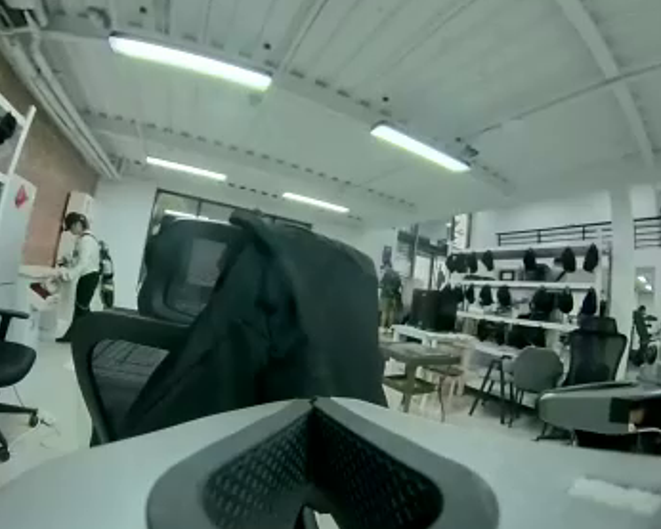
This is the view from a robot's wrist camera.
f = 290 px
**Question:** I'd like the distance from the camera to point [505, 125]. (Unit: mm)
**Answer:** 2547 mm.

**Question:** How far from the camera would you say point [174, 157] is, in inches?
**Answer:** 160.8 in.

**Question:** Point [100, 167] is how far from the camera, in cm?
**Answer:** 394.4 cm.

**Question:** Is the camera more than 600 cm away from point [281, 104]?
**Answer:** Nope.

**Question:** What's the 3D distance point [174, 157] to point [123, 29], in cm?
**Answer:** 259.7 cm.

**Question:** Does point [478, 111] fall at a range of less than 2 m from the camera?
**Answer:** Nope.

